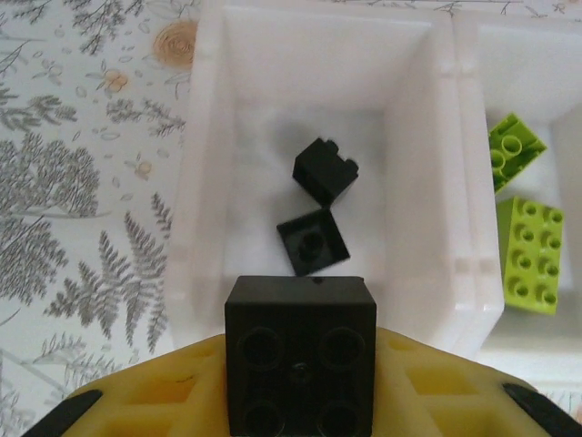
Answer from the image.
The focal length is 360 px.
From the camera's point of view, is the black lego @ 300,350 more than 30 mm away? Write 1 for yes and 0 for no.
Answer: 1
From where this photo was taken, how far away is the containers @ 413,172? Tell me briefly.
Answer: 184 mm from the camera.
What distance separates the spot at 502,18 from the black lego @ 300,350? Tell me briefly.
Answer: It comes to 187 mm.
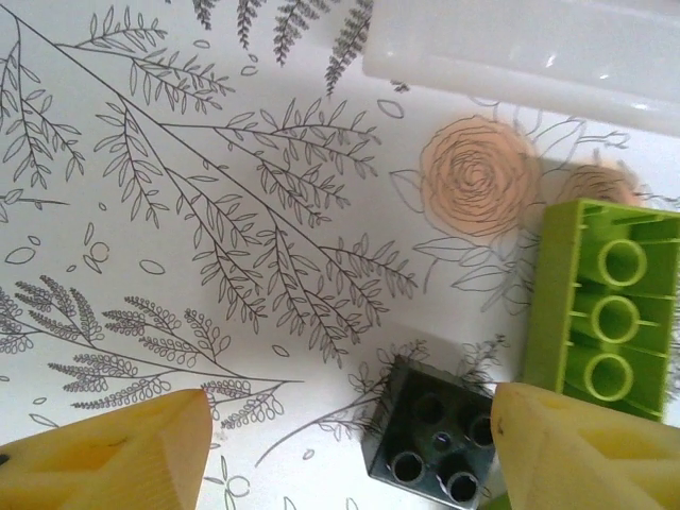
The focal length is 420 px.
From the camera's point of view, is the spot at 610,38 more than 38 mm away? Write 1 for yes and 0 for no.
Answer: 1
From where this photo was taken, how far away is the upturned green block @ 606,308? Tell me briefly.
Answer: 119 mm from the camera.
What distance separates the dark square brick @ 430,447 from the spot at 563,341? Tell me briefly.
Answer: It comes to 47 mm.
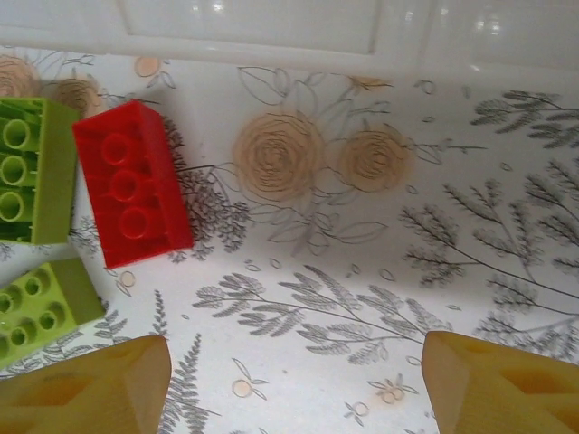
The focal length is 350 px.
From the camera's point of view, is the red lego @ 130,185 more than 110 mm away? Write 1 for yes and 0 for no.
Answer: 1
From where this photo was taken, how far away is the spot at 43,266? Tell me briefly.
Answer: 153 mm from the camera.
What distance separates the spot at 321,291 from the red lego @ 130,185? Tell me briefly.
Answer: It comes to 92 mm.
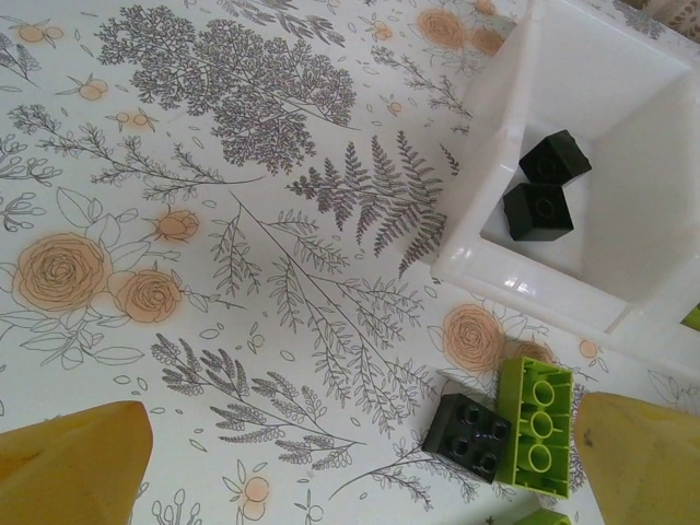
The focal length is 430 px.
From the camera's point of view, is the black brick @ 469,436 more than 100 mm away? Write 1 for yes and 0 for no.
Answer: 1
From where this photo was taken, how far away is the green brick @ 535,424? Tell me briefly.
Answer: 225 mm from the camera.
What distance separates the green brick @ 535,424 from the black brick @ 469,436? Tell me briefly.
Answer: It comes to 44 mm.
